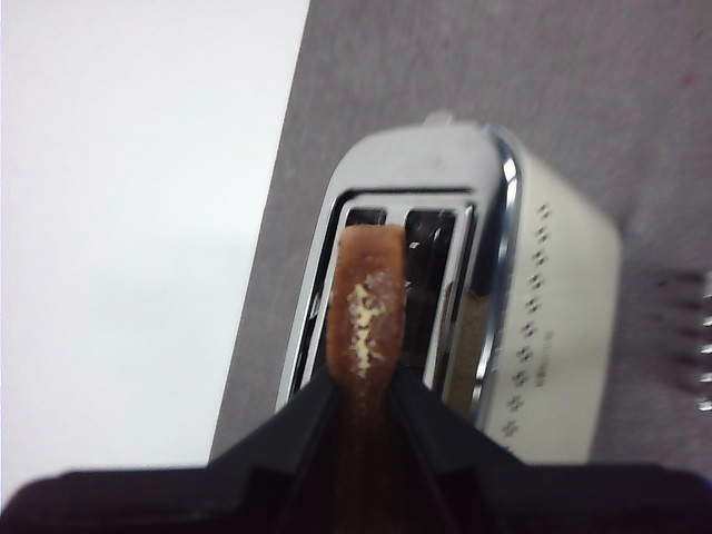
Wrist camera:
> How far does the camera sit from the spot at (562, 199) (mm)? Number only.
318
> What distance is the spot at (574, 292) from the camera at (mm)? Number only.
329
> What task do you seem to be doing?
You seem to be putting a piece of bread into a toaster or taking it out.
> Depth estimate for the toaster at (534, 300), please. (in mm) Number only.
289
> What is the distance between the camera and the spot at (642, 132) (mm)? Number only.
410
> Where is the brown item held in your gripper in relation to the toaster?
Above the toaster's slots
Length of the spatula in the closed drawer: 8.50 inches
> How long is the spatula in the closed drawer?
The spatula in the closed drawer is 8.50 inches long.
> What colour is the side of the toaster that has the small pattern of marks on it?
Cream or off-white
